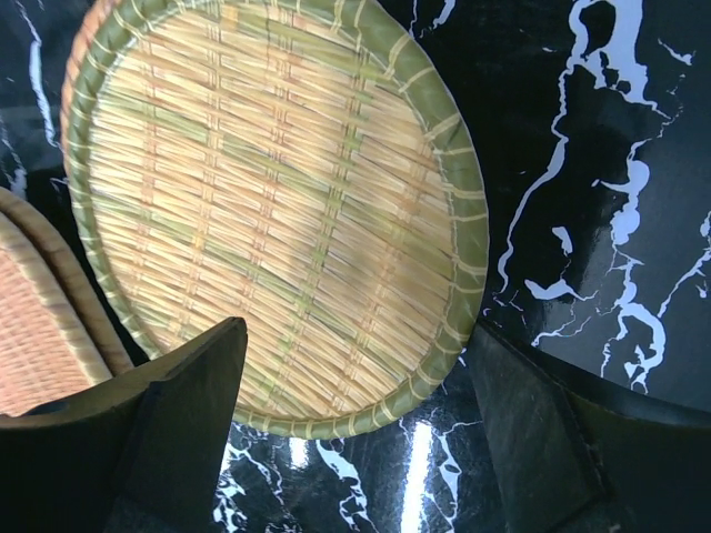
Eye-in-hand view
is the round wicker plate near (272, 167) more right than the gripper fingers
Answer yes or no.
no
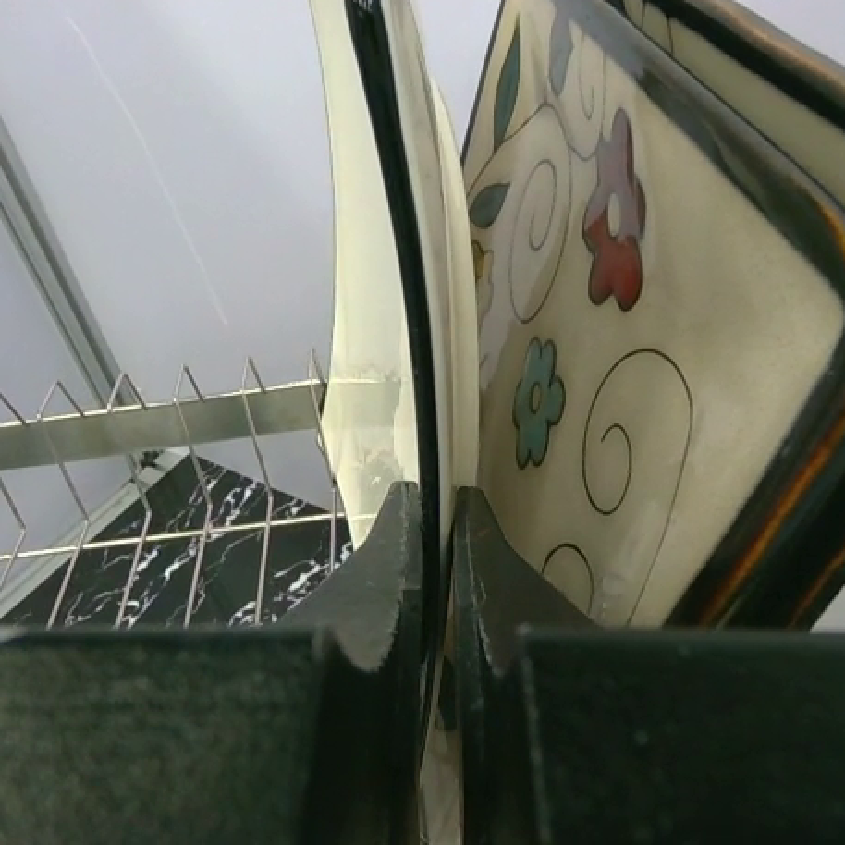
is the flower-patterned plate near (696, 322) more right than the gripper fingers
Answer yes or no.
yes
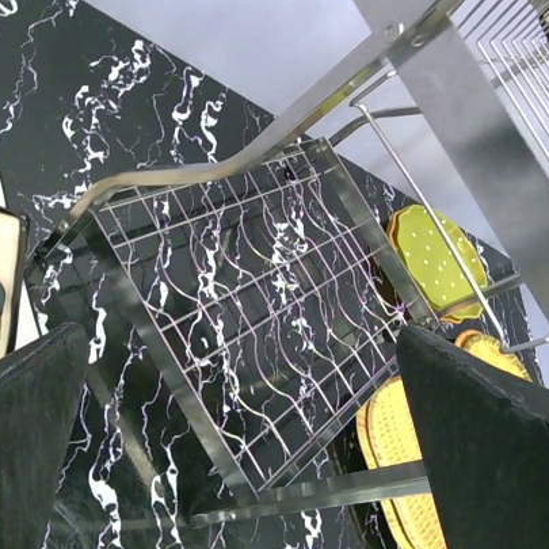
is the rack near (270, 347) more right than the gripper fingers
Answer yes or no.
yes
